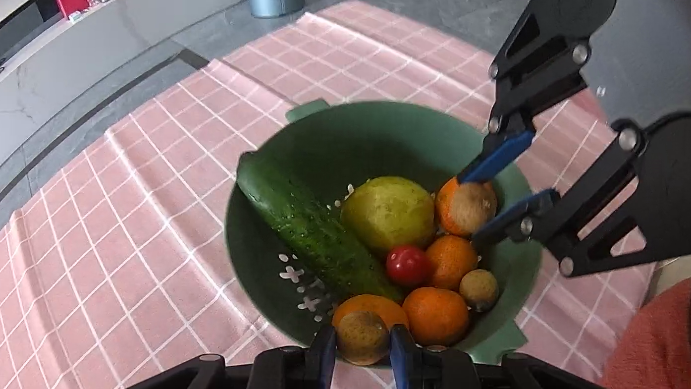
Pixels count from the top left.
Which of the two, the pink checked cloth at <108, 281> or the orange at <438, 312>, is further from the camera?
The pink checked cloth.
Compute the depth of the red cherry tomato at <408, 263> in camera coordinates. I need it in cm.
About 23.3 centimeters.
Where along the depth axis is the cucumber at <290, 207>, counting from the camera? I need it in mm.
About 218 millimeters.
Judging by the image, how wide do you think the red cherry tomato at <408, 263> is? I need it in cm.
About 3.1 centimeters.
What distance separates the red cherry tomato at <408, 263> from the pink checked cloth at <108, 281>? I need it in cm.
About 26.4 centimeters.
